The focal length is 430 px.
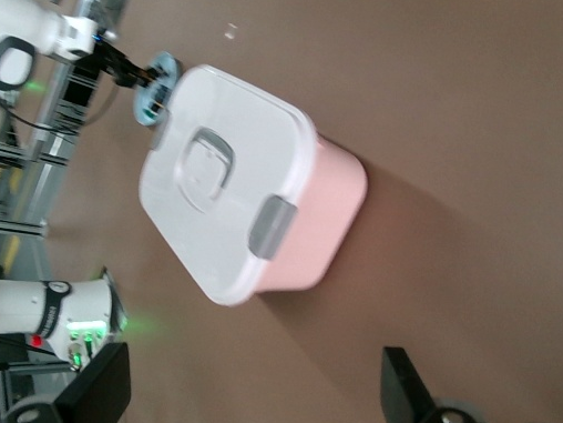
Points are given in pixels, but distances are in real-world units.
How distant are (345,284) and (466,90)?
27.2 centimetres

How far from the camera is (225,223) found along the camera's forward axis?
0.496 m

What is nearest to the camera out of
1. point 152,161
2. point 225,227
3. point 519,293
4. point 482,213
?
point 519,293

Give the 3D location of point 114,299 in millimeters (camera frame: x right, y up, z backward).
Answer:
(-388, -203, -1007)

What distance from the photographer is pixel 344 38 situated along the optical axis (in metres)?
0.637

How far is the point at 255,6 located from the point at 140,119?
1.383 feet

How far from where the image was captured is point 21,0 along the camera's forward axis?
0.751m

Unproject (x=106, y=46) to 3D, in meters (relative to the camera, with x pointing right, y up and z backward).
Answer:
(-0.372, 0.352, -0.904)

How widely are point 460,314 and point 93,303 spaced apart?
32.52 inches

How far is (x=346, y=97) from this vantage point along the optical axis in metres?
0.609

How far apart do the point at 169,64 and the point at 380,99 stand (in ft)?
2.102

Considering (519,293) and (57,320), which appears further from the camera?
(57,320)

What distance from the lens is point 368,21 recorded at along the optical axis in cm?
60.6

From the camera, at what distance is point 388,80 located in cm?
56.1

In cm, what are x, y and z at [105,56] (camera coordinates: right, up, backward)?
(-37.6, 33.2, -90.9)

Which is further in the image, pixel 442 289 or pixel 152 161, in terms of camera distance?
pixel 152 161

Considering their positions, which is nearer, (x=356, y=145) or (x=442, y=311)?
(x=442, y=311)

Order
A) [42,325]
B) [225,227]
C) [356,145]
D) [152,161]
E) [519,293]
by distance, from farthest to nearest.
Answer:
[42,325], [152,161], [356,145], [225,227], [519,293]

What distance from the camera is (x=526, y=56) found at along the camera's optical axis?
43.7 cm

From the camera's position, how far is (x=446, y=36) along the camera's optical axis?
1.677 ft

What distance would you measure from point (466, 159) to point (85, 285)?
0.888m

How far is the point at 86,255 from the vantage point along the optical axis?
3.880 ft

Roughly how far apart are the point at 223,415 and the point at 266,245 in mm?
362
